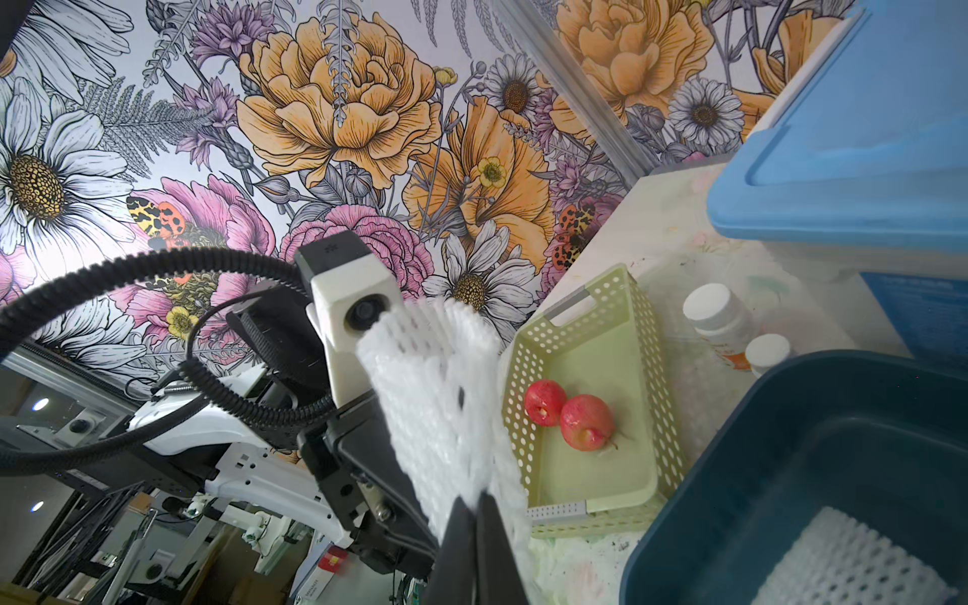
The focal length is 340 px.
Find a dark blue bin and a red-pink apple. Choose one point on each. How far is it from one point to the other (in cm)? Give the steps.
Dark blue bin: pixel (845, 433), depth ≈ 25.1 cm
Red-pink apple: pixel (586, 414), depth ≈ 39.0 cm
Difference across the image ≈ 14.9 cm
Depth difference = 39.0 - 25.1 = 13.9 cm
Total distance = √(difference across the image² + depth difference²) = √(14.9² + 13.9²) = 20.4 cm
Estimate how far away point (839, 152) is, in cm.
18.4
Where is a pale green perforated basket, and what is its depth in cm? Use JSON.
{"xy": [616, 364], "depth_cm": 46.7}
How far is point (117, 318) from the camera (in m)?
0.625
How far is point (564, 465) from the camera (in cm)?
43.5
